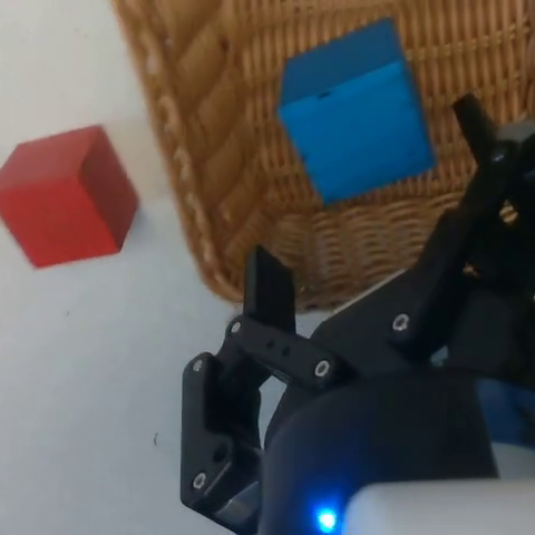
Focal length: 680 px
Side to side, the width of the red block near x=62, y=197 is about 6.6 centimeters.
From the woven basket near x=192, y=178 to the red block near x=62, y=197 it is 6.7 centimeters.
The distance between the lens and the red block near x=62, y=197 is 31.9 centimeters.
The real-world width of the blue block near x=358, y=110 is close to 5.2 centimeters.
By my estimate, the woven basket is 29.6 centimeters from the camera.
